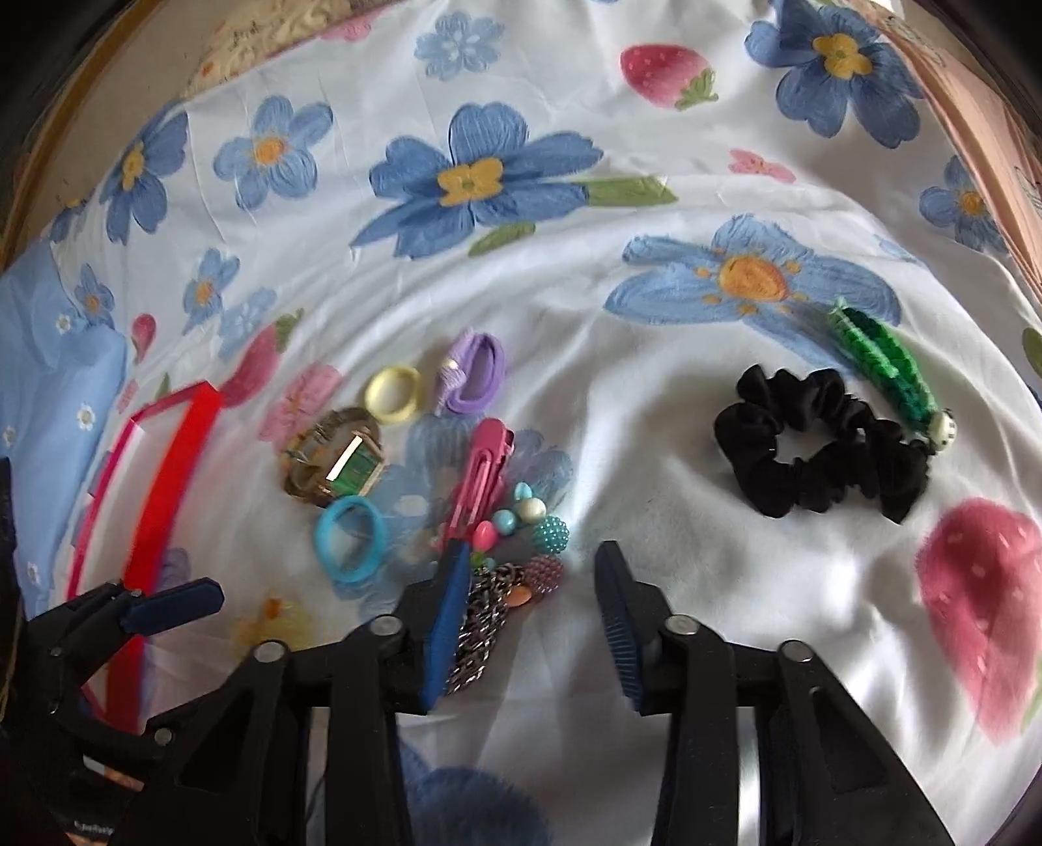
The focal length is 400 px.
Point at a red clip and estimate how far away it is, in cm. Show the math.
Pixel: (479, 492)
Endpoints: (462, 476), (502, 488)
Apparent size = sqrt((502 - 462)**2 + (488 - 476)**2) = 42 px
Actual size ~ 1.7 cm
Distance = focal length * actual size / apparent size = 400 * 1.7 / 42 = 16.2 cm
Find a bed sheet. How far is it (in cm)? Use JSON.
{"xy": [645, 195], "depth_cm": 28.7}
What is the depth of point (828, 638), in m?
0.087
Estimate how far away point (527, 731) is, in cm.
9.9
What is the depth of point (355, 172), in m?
0.380
